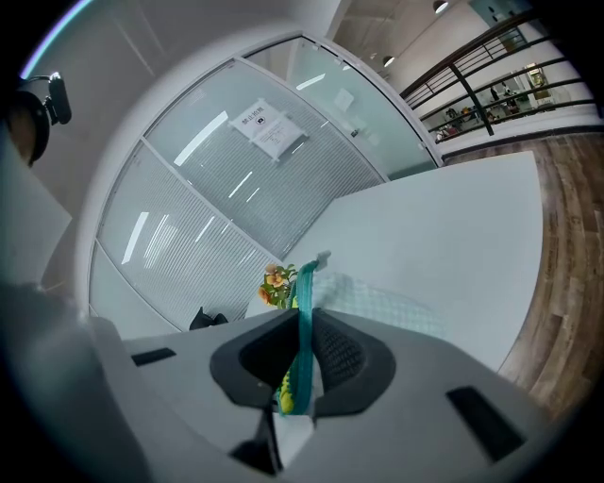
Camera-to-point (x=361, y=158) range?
106.3 cm

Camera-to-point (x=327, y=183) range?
102.5 cm

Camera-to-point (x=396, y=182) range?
44.4 cm

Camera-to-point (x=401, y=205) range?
34.6 cm

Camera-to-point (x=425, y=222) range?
24.3 cm

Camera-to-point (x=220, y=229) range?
89.8 cm

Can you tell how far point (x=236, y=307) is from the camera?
96.3 cm

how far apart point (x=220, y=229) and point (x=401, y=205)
101.9 cm

